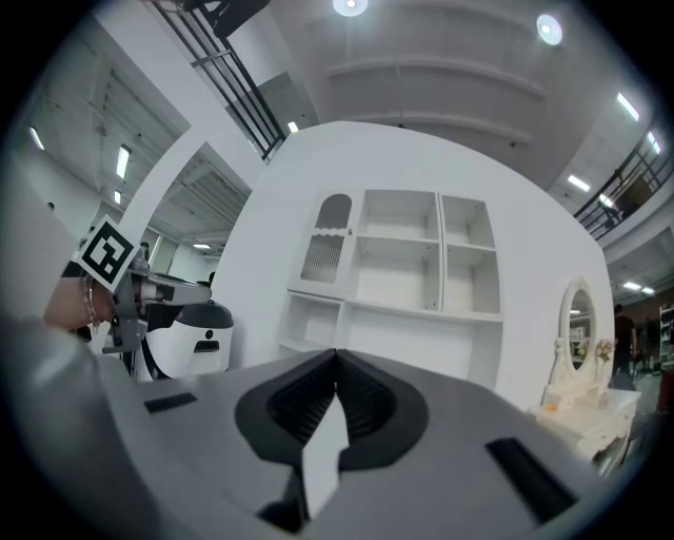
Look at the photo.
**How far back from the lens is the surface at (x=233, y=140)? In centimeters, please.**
126 centimeters.

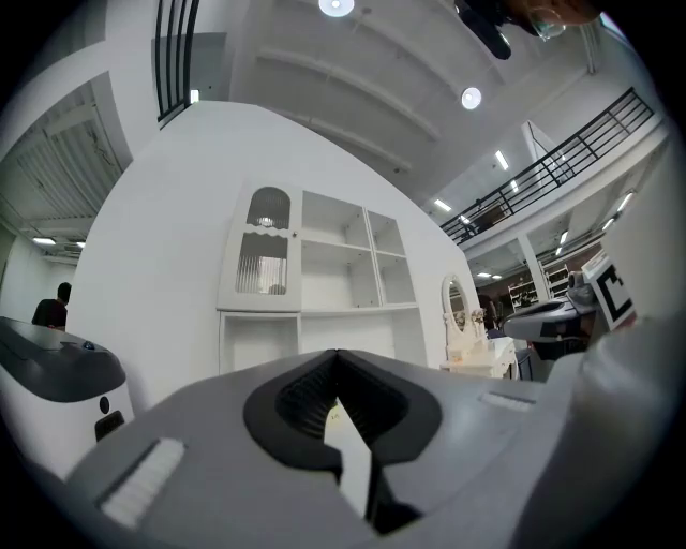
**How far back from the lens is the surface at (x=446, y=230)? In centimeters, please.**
481 centimeters.

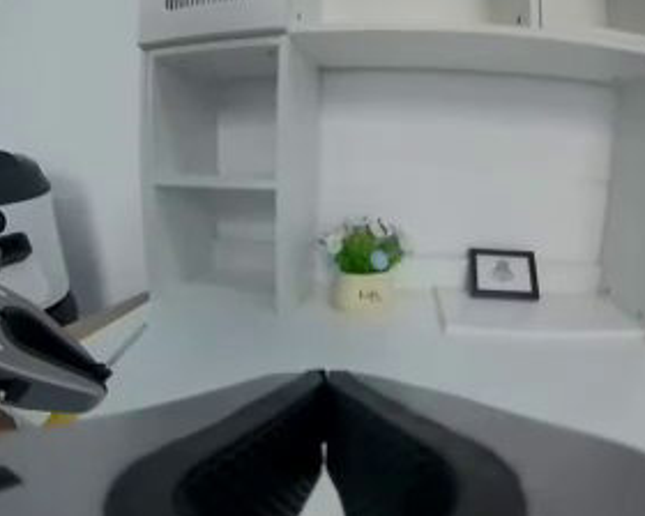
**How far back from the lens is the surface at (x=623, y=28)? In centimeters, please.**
48 centimeters.

